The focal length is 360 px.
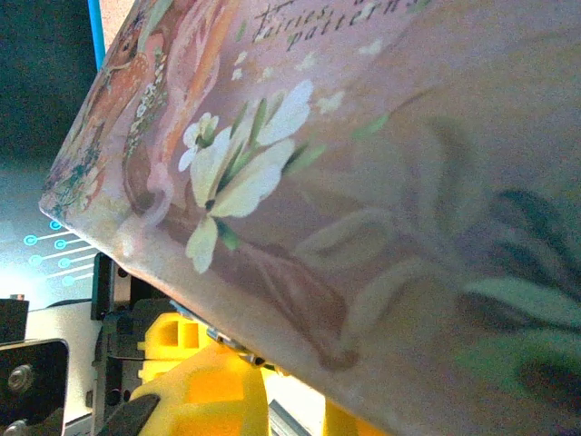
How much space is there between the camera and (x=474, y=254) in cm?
5.3

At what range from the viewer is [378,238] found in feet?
0.197

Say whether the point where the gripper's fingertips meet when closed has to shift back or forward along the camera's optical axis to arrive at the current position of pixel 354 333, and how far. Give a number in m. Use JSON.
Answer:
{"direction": "back", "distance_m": 0.035}

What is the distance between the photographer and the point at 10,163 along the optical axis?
527mm

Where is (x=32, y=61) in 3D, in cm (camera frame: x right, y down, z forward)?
(-37.6, -23.2, 50.9)

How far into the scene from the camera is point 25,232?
56.8cm

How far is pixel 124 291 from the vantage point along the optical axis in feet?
0.593

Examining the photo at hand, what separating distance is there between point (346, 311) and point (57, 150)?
648 mm

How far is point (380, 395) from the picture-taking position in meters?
0.057

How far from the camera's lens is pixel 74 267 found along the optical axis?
0.637 metres

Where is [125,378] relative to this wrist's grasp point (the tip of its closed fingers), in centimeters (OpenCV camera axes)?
(-7.5, 3.5, 6.3)

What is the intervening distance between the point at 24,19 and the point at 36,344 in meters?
0.554

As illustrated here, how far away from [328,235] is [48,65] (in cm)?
63.4

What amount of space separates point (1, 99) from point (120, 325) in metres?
0.527

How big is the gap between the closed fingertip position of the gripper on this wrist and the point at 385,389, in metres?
0.041

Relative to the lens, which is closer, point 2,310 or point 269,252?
point 269,252

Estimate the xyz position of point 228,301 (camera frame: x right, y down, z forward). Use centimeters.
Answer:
(-1.4, 1.7, 7.6)

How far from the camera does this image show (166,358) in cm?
14.8

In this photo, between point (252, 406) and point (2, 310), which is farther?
point (2, 310)

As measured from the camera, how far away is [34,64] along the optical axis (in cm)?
51.2

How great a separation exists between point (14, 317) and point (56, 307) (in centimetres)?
2.3

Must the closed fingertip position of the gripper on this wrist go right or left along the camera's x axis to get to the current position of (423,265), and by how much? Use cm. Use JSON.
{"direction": "right", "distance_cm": 1.9}

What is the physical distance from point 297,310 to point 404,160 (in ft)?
0.108

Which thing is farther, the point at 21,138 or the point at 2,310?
the point at 21,138

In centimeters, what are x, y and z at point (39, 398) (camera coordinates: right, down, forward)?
(-9.7, 6.8, 13.5)

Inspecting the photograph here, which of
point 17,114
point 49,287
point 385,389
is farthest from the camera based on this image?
point 49,287

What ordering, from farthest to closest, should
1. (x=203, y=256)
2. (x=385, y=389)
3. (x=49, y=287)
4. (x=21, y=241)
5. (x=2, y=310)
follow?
(x=49, y=287) > (x=21, y=241) > (x=2, y=310) > (x=203, y=256) > (x=385, y=389)
